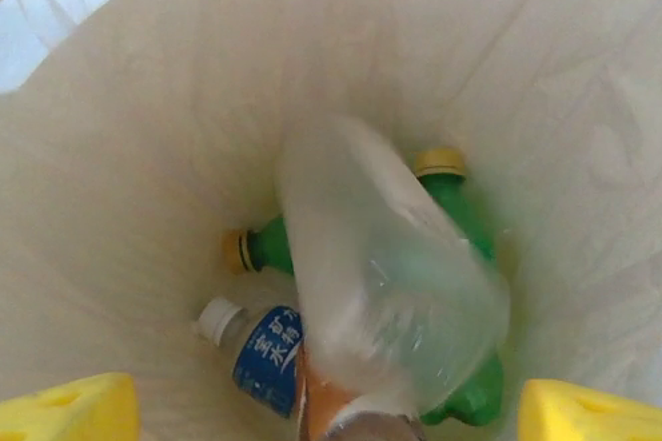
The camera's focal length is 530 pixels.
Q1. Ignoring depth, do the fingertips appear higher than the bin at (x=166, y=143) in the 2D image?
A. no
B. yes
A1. A

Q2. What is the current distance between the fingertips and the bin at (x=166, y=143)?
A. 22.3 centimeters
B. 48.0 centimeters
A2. A

